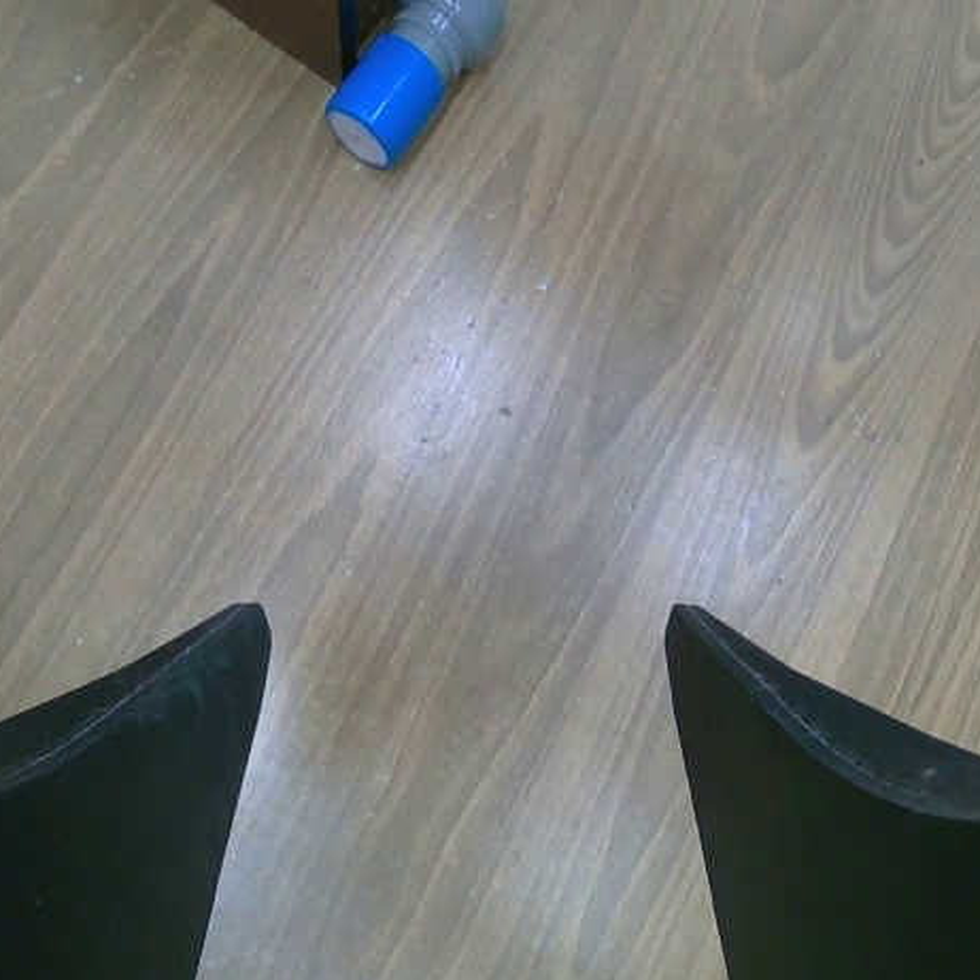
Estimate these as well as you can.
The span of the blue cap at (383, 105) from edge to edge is 0.028 metres.
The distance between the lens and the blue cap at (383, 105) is 0.260 metres.
